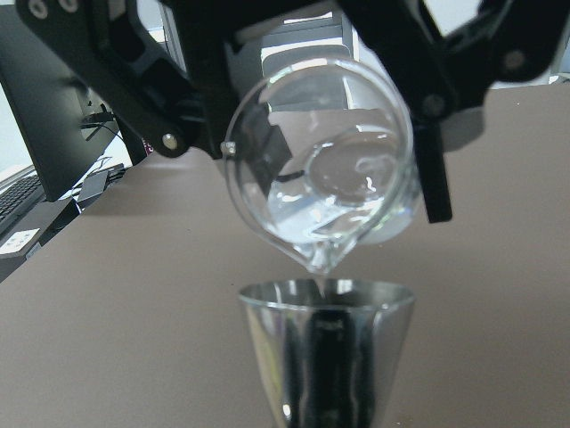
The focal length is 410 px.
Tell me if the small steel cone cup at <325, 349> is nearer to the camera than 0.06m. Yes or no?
No.

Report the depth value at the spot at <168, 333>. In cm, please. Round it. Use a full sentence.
Relative to the camera, the spot at <168, 333> sits at a depth of 44cm.

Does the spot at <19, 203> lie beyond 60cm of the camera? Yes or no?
Yes.

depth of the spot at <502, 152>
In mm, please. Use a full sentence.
From where the picture was taken, the spot at <502, 152> is about 726mm away.

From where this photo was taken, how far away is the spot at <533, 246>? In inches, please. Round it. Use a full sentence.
The spot at <533, 246> sits 19in from the camera.

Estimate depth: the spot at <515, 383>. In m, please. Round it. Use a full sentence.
The z-distance from the camera to the spot at <515, 383> is 0.33m.

